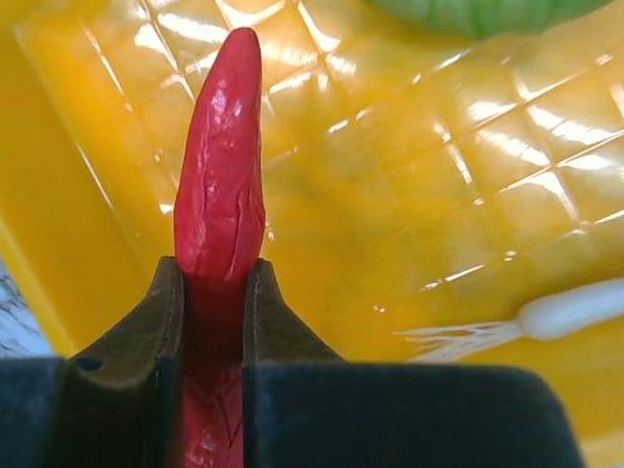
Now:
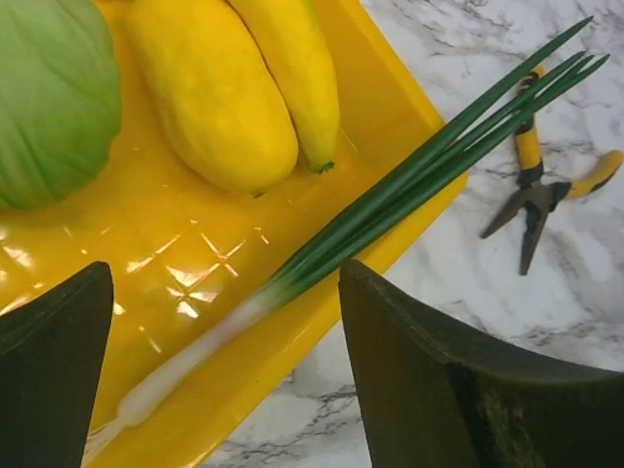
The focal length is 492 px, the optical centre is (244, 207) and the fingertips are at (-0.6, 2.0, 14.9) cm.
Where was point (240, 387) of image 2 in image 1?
out of view
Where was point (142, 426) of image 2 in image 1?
[552, 344]
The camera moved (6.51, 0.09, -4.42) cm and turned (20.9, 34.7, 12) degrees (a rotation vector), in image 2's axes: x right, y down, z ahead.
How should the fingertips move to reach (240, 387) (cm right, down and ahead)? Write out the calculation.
Match in image 1: out of view, so can't triangulate
Estimated depth ≈ 20.3 cm
Right of the camera = (x - centre x) × depth / focal length = (240 - 244) × 20.3 / 492 = -0.2 cm
Down from the camera = (y - centre y) × depth / focal length = (387 - 207) × 20.3 / 492 = 7.4 cm
Offset = (right, down, depth) - fingertips = (-0.2, 7.4, 20.3) - (-0.6, 2.0, 14.9) = (0.4, 5.4, 5.4) cm
Would the fingertips close on that exact spot? no
